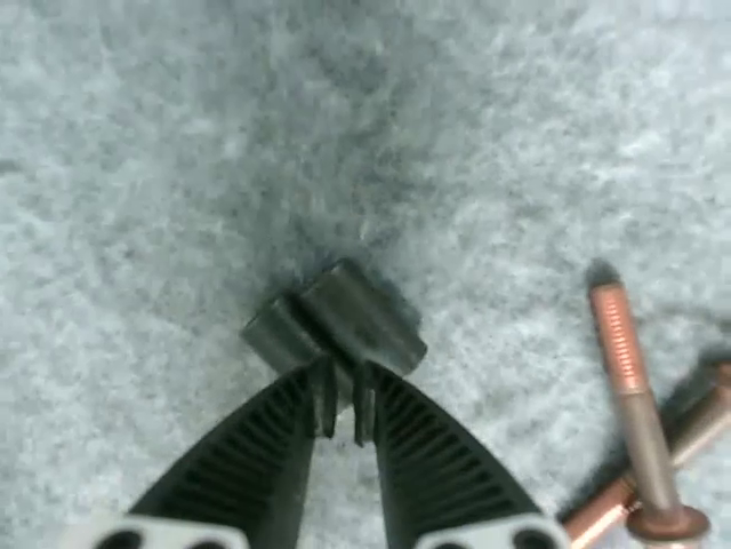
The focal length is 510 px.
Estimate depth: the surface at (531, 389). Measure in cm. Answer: roughly 14.7 centimeters
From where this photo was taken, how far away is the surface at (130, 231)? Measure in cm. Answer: roughly 14.1 centimeters
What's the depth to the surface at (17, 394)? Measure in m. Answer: roughly 0.152 meters
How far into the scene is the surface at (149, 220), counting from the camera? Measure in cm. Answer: roughly 14.0 centimeters
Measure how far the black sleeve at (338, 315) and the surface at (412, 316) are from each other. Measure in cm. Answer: roughly 2.3 centimeters
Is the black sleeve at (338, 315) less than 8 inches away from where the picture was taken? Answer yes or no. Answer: yes
